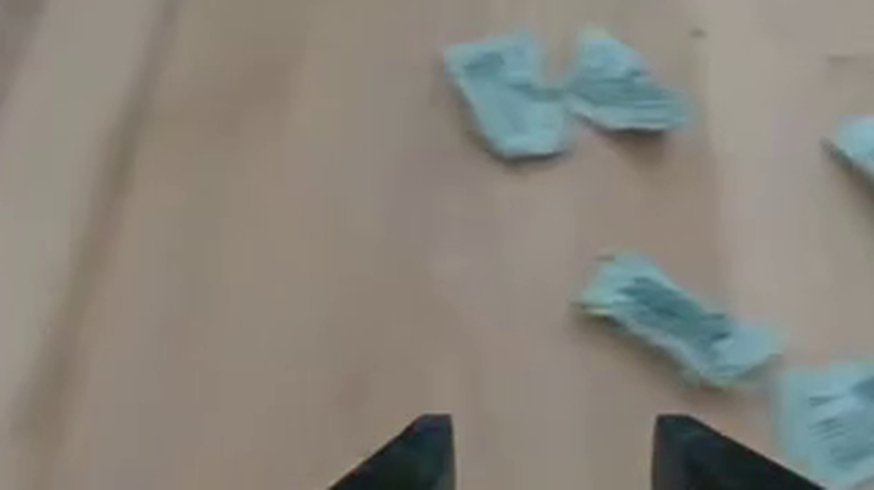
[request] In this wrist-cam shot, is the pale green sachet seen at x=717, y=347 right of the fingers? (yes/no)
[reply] yes
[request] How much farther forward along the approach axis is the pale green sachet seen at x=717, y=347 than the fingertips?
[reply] 0.131 metres
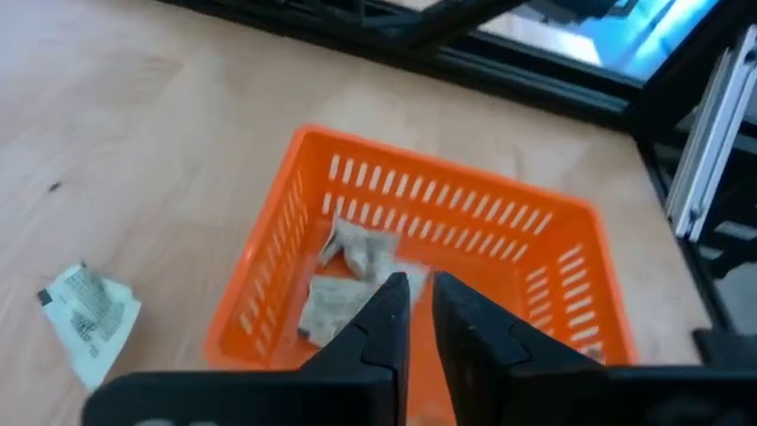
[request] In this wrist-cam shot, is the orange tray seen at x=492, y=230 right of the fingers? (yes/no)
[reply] yes
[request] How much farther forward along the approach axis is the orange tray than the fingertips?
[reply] 0.097 metres
